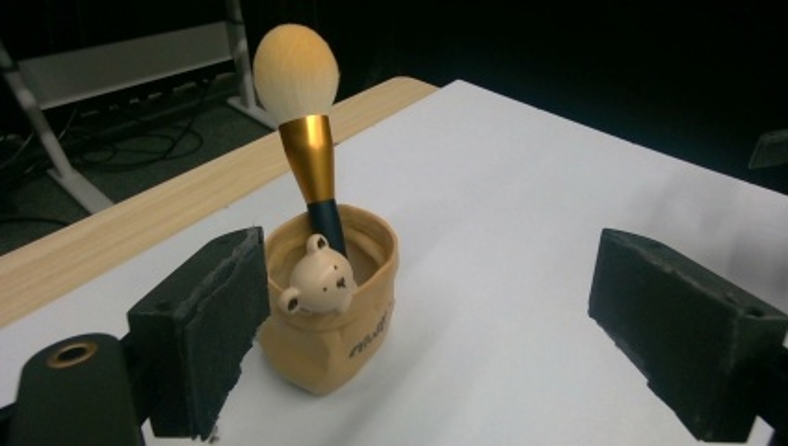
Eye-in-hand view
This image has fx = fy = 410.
### Please work out how wide the gold ferrule at (305, 132) is. Answer in inches. Just the number.
0.9

### How long is the gold ferrule at (305, 132) at its longest point? Answer in inches. Just the number.
1.8

### Where along the depth axis is the makeup brush at (296, 71), counting from the camera? Answer in inches. Just the number.
8.2

